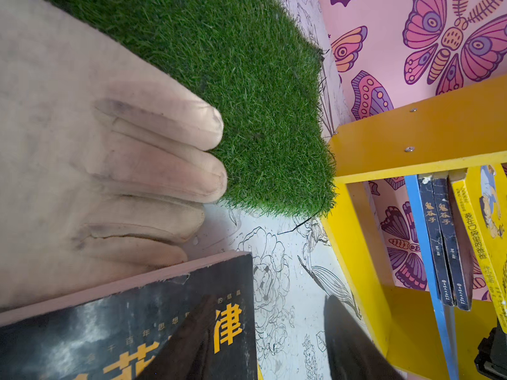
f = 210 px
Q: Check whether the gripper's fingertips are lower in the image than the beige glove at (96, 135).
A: Yes.
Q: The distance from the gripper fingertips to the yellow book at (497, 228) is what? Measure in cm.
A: 32.9cm in a straight line.
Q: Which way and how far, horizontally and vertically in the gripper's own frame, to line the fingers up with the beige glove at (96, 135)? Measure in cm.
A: You'd move 9.2cm to the left and 5.9cm up.
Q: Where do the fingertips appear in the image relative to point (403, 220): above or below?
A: In the image, the fingertips are below point (403, 220).
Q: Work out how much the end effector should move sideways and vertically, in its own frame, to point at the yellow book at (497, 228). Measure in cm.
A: You'd move 28.5cm to the right and 7.4cm down.
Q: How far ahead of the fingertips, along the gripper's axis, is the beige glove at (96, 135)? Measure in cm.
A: Roughly 5.4cm.
